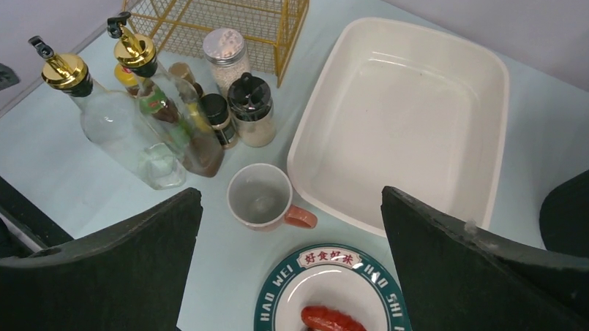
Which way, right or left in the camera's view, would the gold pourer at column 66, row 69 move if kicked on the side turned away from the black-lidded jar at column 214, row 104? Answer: right
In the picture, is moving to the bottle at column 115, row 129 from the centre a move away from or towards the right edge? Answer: away from
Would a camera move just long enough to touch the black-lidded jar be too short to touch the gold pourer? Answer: no
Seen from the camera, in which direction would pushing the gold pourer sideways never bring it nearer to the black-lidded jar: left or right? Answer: left
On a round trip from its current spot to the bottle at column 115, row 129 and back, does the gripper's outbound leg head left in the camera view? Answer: yes
